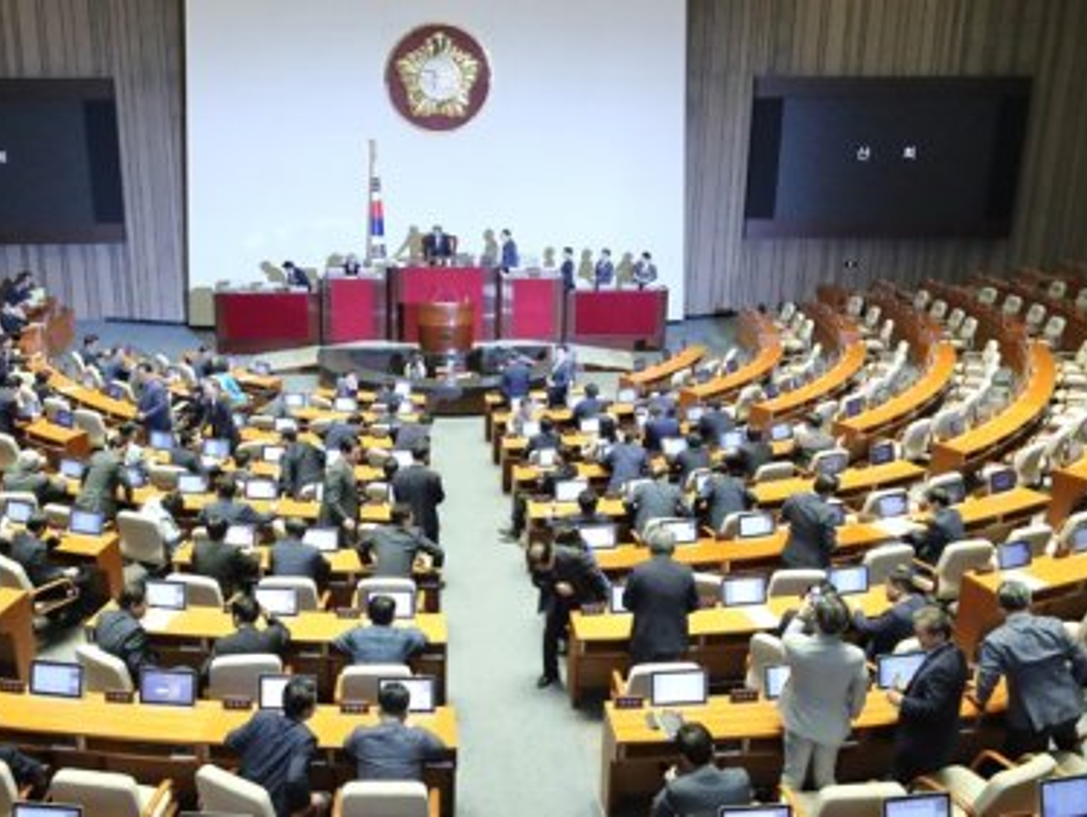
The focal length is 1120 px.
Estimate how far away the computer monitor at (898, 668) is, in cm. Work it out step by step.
Endpoints: (877, 662), (923, 661)
Real span ≈ 26.2 cm
Span in the image = sqrt((923 - 877)^2 + (662 - 661)^2) = 46 px
Distance = focal length * real span / span in the image = 1120 * 26.2 / 46 = 637.9 cm
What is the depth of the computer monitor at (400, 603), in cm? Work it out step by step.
Endpoints: (366, 598), (416, 603)
Real span ≈ 34.6 cm
Span in the image = sqrt((416 - 366)^2 + (603 - 598)^2) = 50 px
Distance = focal length * real span / span in the image = 1120 * 34.6 / 50 = 775.0 cm
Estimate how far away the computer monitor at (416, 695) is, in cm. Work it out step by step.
Endpoints: (380, 690), (435, 690)
Real span ≈ 31.3 cm
Span in the image = 435 - 380 = 55 px
Distance = focal length * real span / span in the image = 1120 * 31.3 / 55 = 637.4 cm
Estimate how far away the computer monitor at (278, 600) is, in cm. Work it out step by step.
Endpoints: (256, 601), (297, 601)
Real span ≈ 28.9 cm
Span in the image = 297 - 256 = 41 px
Distance = focal length * real span / span in the image = 1120 * 28.9 / 41 = 789.5 cm
